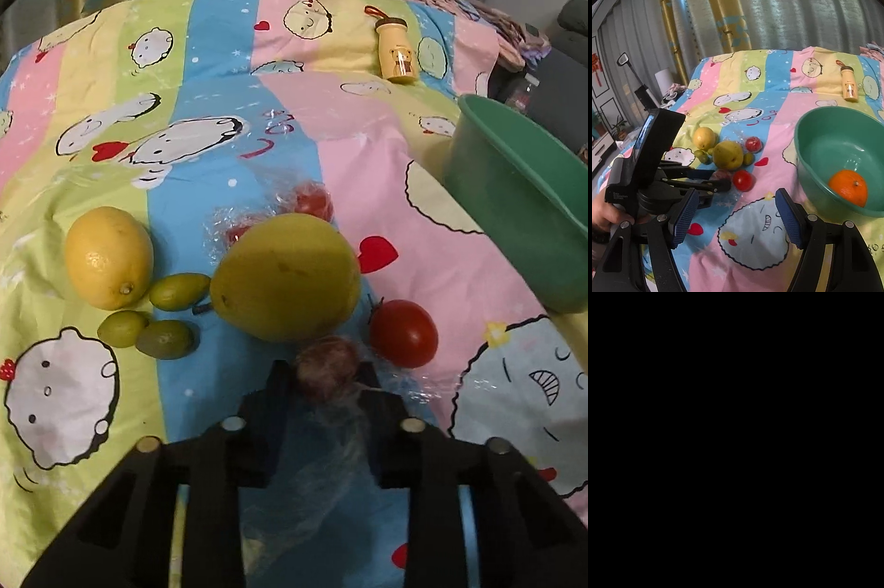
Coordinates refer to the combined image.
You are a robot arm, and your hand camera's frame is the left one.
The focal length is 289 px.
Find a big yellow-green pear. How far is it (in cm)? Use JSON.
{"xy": [286, 277], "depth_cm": 9.4}
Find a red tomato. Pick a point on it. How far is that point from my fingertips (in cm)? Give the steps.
Where the fingertips would meet: pixel (327, 372), depth ≈ 13.1 cm
Red tomato: pixel (402, 332), depth ≈ 11.7 cm
Ahead = object depth - fingertip depth = 11.7 - 13.1 = -1.4 cm
Right of the fingertips ≈ 3.2 cm
Down from the fingertips ≈ -2.0 cm
Distance = √(ahead² + right² + down²) = √((-1.4)² + 3.2² + (-2.0)²) = 4.0 cm
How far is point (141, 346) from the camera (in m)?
0.116
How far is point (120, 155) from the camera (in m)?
0.190
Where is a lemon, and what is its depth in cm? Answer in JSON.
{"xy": [109, 256], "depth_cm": 10.7}
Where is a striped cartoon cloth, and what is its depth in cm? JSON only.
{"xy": [232, 131], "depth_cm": 20.4}
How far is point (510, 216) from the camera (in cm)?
13.6
